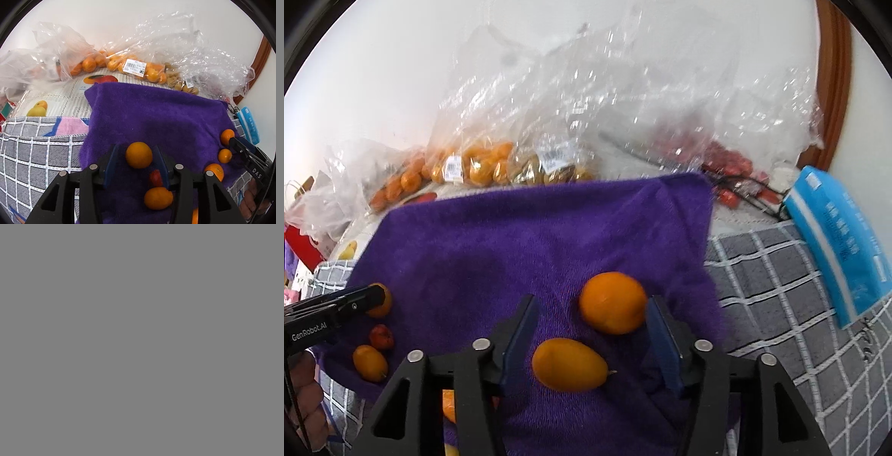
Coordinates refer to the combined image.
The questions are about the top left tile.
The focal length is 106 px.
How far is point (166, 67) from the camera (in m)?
0.270
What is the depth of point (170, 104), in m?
0.213
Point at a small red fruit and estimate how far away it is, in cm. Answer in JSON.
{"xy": [156, 178], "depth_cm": 11.3}
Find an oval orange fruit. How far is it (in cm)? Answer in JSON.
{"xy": [158, 198], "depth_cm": 9.2}
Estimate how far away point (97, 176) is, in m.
0.068
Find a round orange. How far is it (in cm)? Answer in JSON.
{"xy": [139, 155], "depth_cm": 11.9}
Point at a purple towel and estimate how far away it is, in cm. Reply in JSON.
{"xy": [155, 117], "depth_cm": 19.1}
